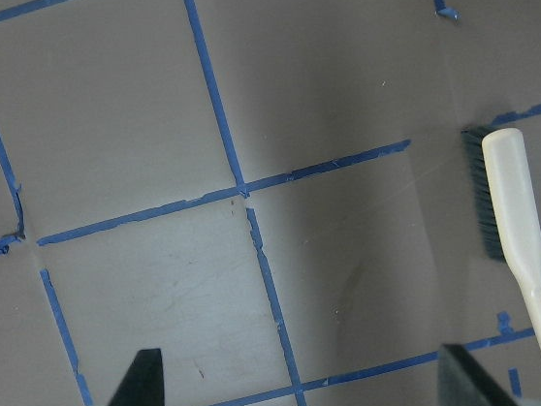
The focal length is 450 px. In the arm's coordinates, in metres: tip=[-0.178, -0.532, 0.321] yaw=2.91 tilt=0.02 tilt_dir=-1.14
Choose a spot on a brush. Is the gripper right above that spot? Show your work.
Brush: at (495, 151)
Going straight down, the gripper lands at: (280, 221)
Gap right in the picture ≈ 0.201 m
Gap up in the picture ≈ 0.072 m
Picture right, in the arm's axes = (cos(yaw), sin(yaw)) = (cos(2.91), sin(2.91)) = (-0.973, 0.230)
Picture up, in the arm's axes = (-sin(yaw), cos(yaw)) = (-0.230, -0.973)
Move = gap right * picture right + gap up * picture up = 0.201 * (-0.973, 0.230) + 0.072 * (-0.230, -0.973) = (-0.212, -0.024) m
Goal = tip + move = (-0.178, -0.532) + (-0.212, -0.024) = (-0.390, -0.556) m
Length of the move = sqrt((-0.212)^2 + (-0.024)^2) = 0.213 m
Lined up (within 0.02 m)? 0.213 >= 0.02, so no
